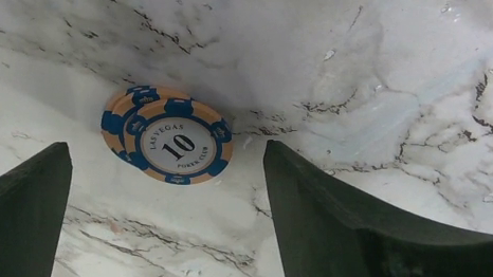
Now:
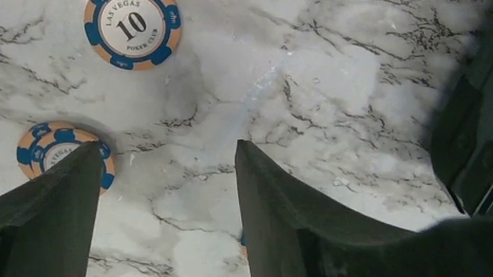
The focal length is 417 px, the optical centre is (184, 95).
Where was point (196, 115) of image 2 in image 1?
[350, 102]
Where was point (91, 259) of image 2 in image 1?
[160, 240]
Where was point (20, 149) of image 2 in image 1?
[110, 115]
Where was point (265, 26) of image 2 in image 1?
[492, 2]
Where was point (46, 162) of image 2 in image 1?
[144, 137]
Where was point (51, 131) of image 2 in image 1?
[160, 100]
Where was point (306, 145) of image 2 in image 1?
[472, 154]
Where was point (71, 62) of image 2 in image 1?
[205, 13]
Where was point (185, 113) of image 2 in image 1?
[337, 98]
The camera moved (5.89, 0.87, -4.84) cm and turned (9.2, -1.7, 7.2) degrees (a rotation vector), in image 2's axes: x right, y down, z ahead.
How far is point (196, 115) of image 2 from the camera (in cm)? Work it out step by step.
Same point in image 1: (350, 102)
Lens distortion: small
Corrected for the turn = (350, 102) rotated by (-9.2, 1.7, -7.2) degrees = (370, 148)
Shift in x = 370 - 196 = 174 px
Pixels from centre = 370 - 184 = 186 px
Depth = (focal length * move right - pixels from centre * move ahead) / shift = (417 * 5.89 - 186 * (-4.84)) / 174 = (2456.13 - (-900.24)) / 174 = 3356.37 / 174 = 19.3 cm
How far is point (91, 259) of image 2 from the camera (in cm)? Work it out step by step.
Same point in image 1: (160, 240)
Lens distortion: small
Corrected for the turn = (160, 240) rotated by (-9.2, 1.7, -7.2) degrees = (195, 321)
Shift in x = 195 - 91 = 104 px
Pixels from centre = 195 - 184 = 11 px
Depth = (focal length * move right - pixels from centre * move ahead) / shift = (417 * 5.89 - 11 * (-4.84)) / 104 = (2456.13 - (-53.24)) / 104 = 2509.37 / 104 = 24.1 cm
